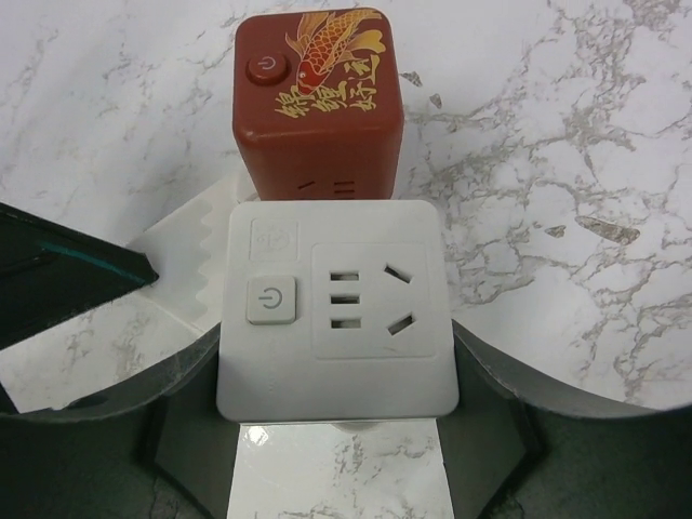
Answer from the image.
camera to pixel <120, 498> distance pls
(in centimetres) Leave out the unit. 6
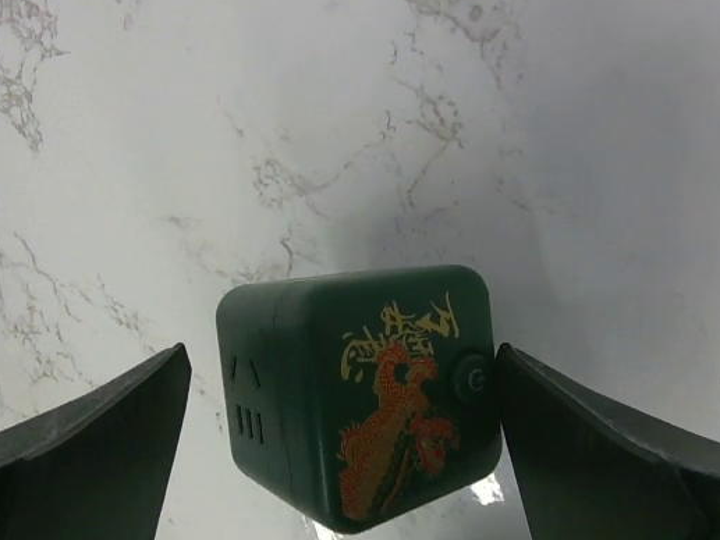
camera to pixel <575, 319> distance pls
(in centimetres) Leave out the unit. 16
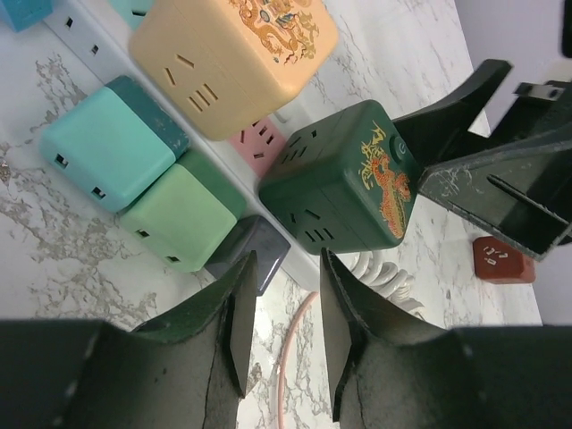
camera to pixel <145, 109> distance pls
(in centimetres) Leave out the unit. 15
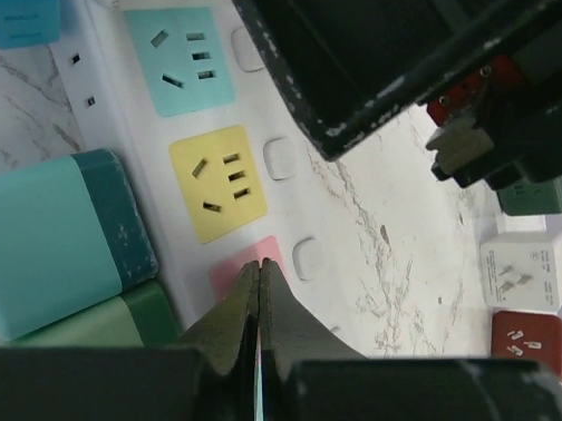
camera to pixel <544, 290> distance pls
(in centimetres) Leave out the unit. 37
